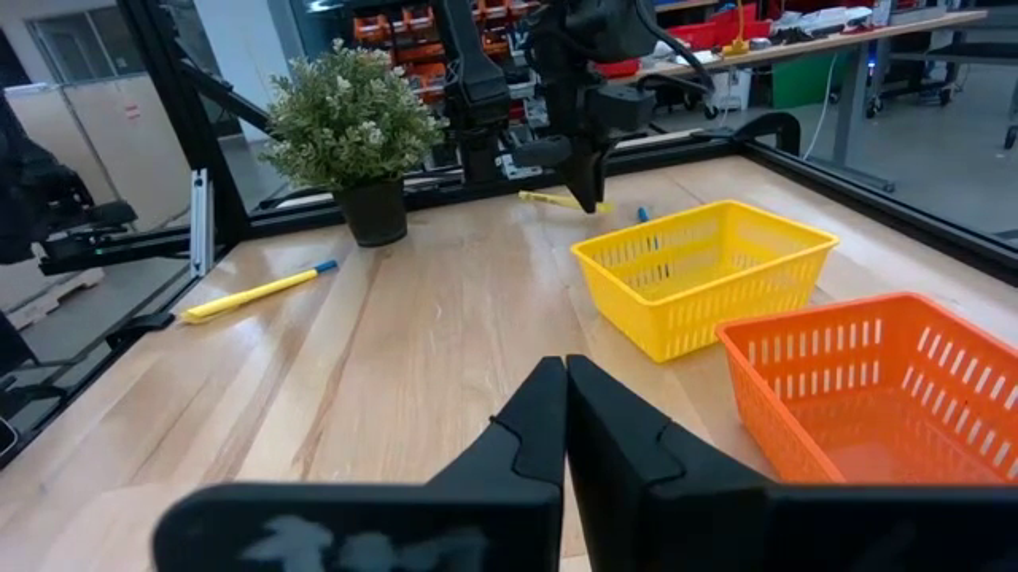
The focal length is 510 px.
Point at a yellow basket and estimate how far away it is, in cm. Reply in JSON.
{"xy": [716, 264], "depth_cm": 43.5}
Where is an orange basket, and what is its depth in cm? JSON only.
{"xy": [875, 383], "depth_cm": 28.6}
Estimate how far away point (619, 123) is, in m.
0.501
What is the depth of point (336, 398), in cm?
36.7
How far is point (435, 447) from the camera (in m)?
0.309
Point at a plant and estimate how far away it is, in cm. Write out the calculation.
Location: (355, 127)
Edges: (278, 169), (403, 78)
Apparent span = √((403 − 278)² + (169 − 78)²) = 155 px
True span ≈ 16.7 cm
Distance from the camera = focal length × true span / apparent span = 510 × 16.7 / 155 = 54.9 cm
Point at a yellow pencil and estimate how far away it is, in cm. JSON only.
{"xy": [202, 312], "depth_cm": 50.6}
